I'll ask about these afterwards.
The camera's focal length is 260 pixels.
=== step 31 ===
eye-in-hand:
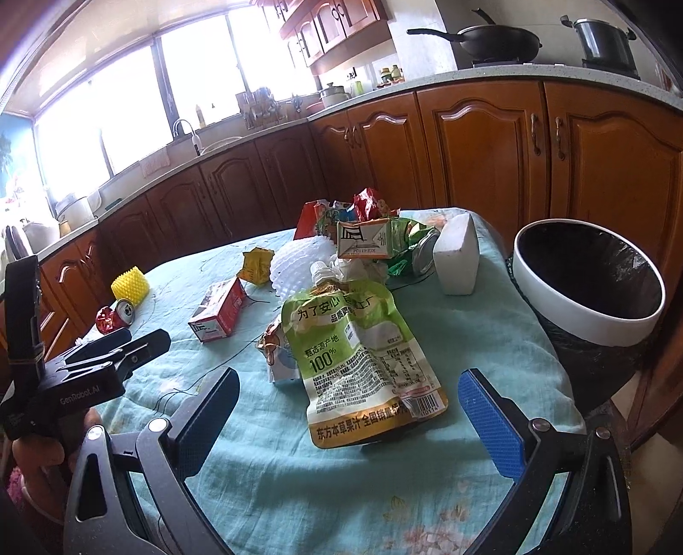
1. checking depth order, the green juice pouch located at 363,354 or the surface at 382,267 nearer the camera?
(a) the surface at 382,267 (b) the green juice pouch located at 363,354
b
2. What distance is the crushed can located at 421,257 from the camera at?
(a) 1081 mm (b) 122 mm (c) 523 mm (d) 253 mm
d
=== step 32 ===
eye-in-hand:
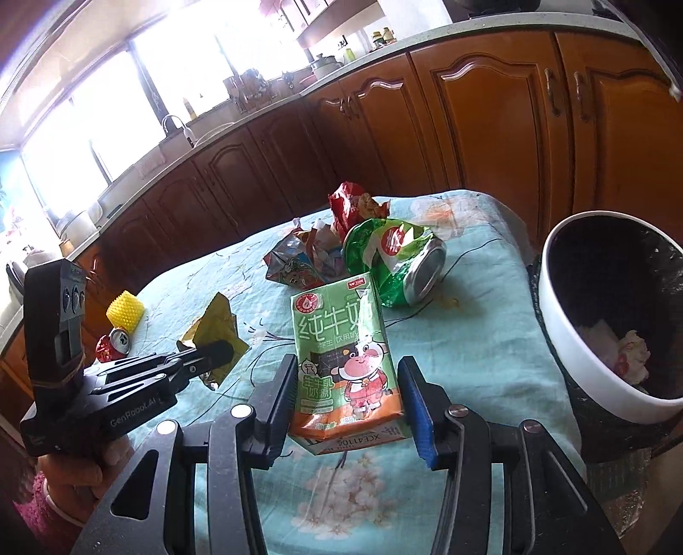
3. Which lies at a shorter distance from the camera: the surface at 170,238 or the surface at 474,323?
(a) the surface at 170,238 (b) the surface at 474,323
b
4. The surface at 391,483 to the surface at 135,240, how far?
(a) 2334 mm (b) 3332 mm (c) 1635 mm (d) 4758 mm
c
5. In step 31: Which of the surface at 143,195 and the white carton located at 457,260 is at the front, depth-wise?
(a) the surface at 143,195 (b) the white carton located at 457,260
b
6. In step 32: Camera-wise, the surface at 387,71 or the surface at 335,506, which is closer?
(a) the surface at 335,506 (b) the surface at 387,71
a
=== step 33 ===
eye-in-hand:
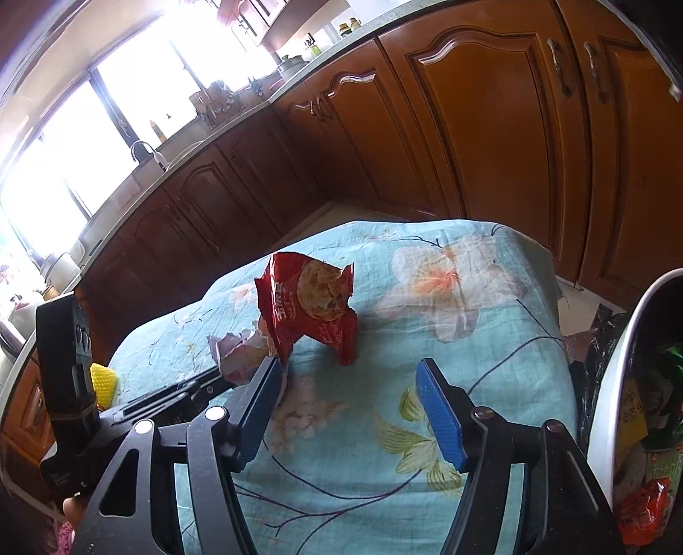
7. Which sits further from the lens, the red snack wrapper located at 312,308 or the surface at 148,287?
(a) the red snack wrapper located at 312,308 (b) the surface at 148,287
b
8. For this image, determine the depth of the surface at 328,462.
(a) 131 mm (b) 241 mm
a
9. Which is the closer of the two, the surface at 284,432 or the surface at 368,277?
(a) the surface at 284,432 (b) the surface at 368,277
a
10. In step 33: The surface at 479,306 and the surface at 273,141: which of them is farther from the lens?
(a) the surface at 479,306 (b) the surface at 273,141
b
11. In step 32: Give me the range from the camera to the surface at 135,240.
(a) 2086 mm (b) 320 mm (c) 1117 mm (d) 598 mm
c
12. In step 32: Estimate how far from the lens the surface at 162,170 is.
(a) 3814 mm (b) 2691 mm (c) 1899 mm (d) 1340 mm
d
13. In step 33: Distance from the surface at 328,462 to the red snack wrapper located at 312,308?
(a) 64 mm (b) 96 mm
b
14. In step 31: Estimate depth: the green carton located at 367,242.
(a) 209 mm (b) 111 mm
a
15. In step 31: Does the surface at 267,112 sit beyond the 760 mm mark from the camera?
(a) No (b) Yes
b
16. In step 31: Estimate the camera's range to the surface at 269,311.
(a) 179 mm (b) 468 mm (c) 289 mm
c
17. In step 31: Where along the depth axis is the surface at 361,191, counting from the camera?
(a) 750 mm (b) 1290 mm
b
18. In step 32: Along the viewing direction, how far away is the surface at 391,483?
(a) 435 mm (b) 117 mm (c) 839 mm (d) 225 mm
b
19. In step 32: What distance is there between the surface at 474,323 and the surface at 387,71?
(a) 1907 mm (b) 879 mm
b
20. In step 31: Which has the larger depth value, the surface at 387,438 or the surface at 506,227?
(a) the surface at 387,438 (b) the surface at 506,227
b
